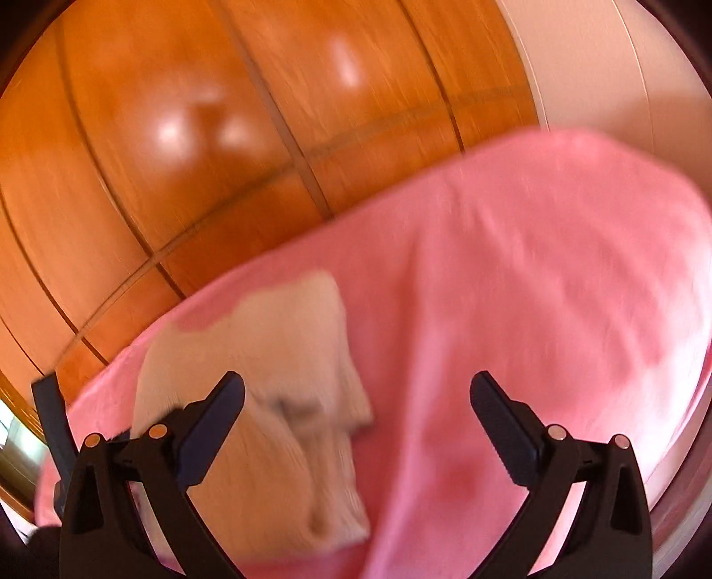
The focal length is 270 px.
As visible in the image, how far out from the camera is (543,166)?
0.375 m

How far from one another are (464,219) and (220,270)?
0.506m

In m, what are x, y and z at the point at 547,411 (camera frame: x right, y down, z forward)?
(0.128, 0.076, 0.138)

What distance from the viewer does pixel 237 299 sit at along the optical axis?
0.443 meters

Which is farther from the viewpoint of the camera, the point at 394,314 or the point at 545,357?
the point at 394,314

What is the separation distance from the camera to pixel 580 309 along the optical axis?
0.175 metres

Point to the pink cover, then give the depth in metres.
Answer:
[556, 290], 0.201 metres

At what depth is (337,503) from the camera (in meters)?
0.140

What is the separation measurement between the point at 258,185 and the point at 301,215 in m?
0.118

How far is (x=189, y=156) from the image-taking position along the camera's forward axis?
16.73 inches

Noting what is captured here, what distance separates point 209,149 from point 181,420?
21.47 inches

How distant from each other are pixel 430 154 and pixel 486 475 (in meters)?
0.649

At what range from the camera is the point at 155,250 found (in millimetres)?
488

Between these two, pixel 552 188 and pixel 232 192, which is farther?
pixel 232 192

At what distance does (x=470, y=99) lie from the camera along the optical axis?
0.529 metres

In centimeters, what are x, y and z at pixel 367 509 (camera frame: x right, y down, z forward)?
(0.8, 13.7, 14.0)

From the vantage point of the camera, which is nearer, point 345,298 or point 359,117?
point 345,298

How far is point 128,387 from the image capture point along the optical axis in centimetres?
37.1
